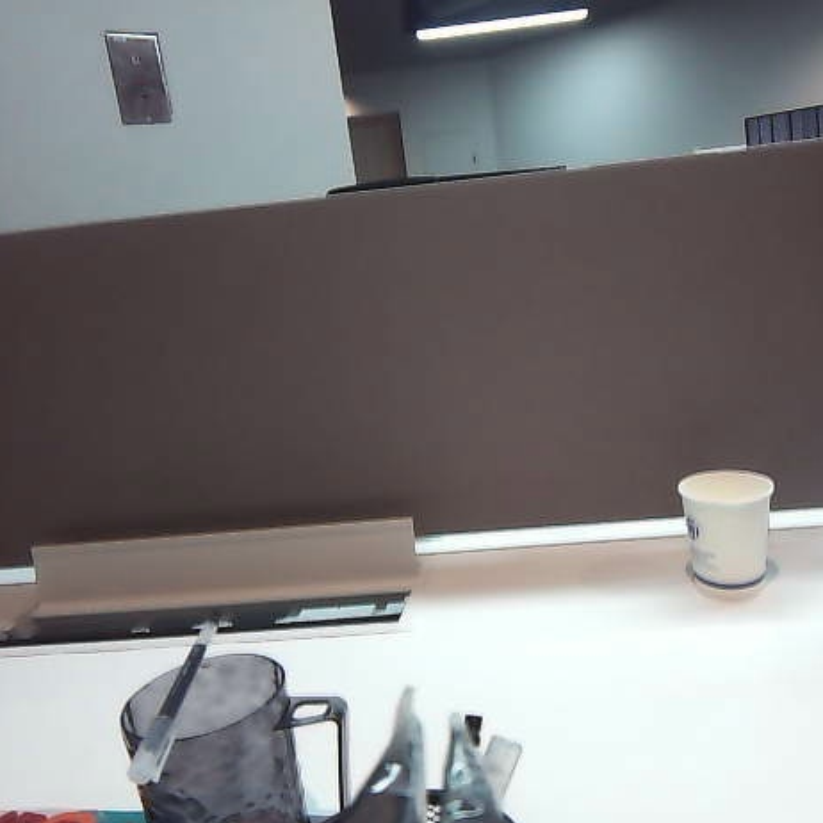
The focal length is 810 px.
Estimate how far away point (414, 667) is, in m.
0.59
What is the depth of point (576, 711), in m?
0.52
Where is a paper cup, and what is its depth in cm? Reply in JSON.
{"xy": [724, 499], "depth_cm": 62.2}
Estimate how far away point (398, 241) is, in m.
0.71
